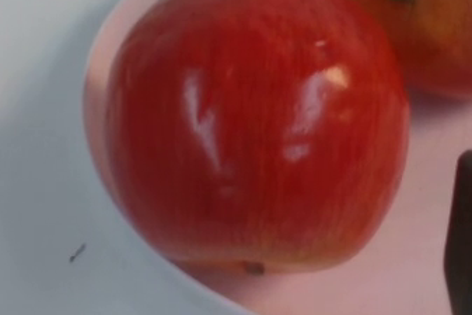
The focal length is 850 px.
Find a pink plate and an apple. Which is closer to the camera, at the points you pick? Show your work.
Pink plate: at (384, 297), depth ≈ 23.7 cm
Apple: at (259, 114), depth ≈ 19.1 cm
Compare the depths: 19.1 < 23.7
Answer: apple
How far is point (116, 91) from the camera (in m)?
0.213
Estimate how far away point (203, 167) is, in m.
0.194
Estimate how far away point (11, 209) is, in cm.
26.4
